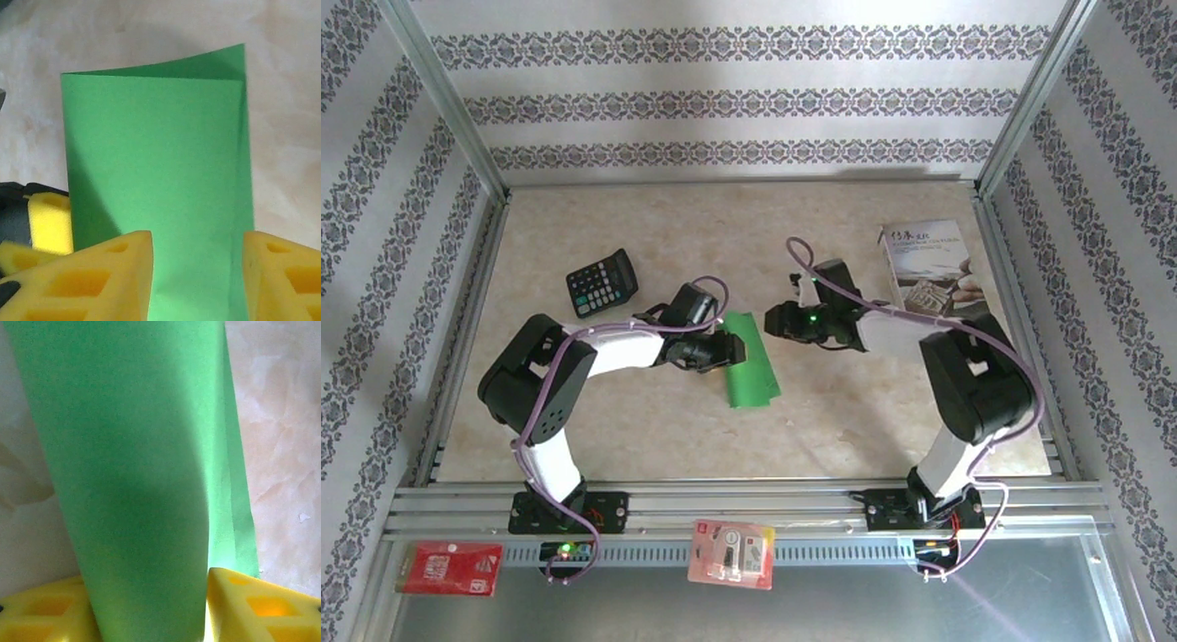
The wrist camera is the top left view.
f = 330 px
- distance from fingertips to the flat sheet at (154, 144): 58 millimeters
